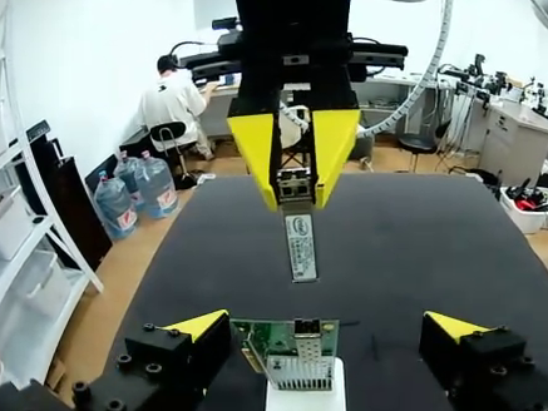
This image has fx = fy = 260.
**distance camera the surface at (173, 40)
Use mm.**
Depth: 2597 millimeters.

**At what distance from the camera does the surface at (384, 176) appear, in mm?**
Around 546 millimeters.

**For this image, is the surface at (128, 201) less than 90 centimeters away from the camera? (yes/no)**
No.

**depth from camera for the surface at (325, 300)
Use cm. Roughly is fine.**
Close to 32 centimeters.

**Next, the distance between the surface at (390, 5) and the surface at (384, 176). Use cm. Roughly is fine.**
Roughly 262 centimeters in a straight line.

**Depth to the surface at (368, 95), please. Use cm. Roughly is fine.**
The camera is 240 centimeters from the surface at (368, 95).

